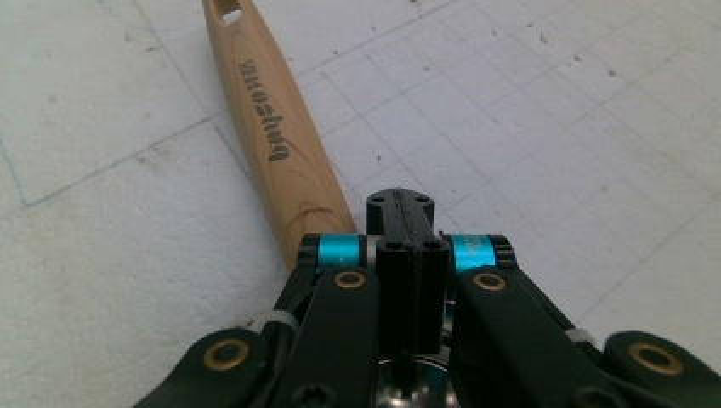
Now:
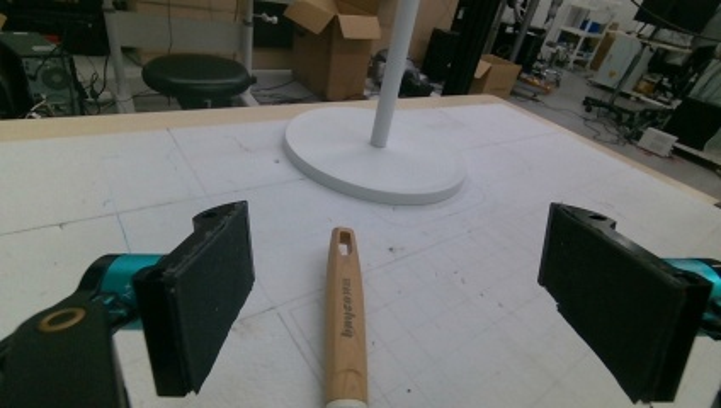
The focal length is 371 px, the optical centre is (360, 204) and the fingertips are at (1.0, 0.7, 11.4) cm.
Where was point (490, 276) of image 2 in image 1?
[595, 25]
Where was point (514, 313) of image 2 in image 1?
[638, 84]
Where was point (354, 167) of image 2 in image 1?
out of view
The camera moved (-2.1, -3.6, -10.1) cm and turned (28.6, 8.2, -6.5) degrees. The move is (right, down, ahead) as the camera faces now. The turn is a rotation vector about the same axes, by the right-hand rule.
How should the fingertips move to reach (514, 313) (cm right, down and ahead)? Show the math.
Match in image 1: (638, 84)
Lens distortion: small
Without the rotation = (638, 84) rotated by (-28.6, -8.2, 6.5) degrees = (560, 302)
Shift in x = 560 - 514 = 46 px
Pixels from centre = 560 - 360 = 200 px
Depth = (focal length * move right - pixels from centre * move ahead) / shift = (371 * (-2.1) - 200 * (-10.1)) / 46 = (-779.1 - (-2020)) / 46 = 1240.9 / 46 = 27.0 cm
Right of the camera ≈ 11.3 cm
Down from the camera ≈ 8.1 cm
Offset = (right, down, depth) - fingertips = (11.3, 8.1, 27.0) - (1.0, 0.7, 11.4) = (10.3, 7.4, 15.6) cm
Is that point where the fingertips would close? no
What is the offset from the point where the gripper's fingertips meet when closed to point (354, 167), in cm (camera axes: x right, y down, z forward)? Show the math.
Match in image 1: out of view, so can't triangulate
Estimated depth ≈ 37.4 cm
Right of the camera = (x - centre x) * depth / focal length = (354 - 360) * 37.4 / 371 = -0.6 cm
Down from the camera = (y - centre y) * depth / focal length = (167 - 204) * 37.4 / 371 = -3.7 cm
Offset = (right, down, depth) - fingertips = (-0.6, -3.7, 37.4) - (1.0, 0.7, 11.4) = (-1.6, -4.4, 26.0) cm
Is that point where the fingertips would close? no
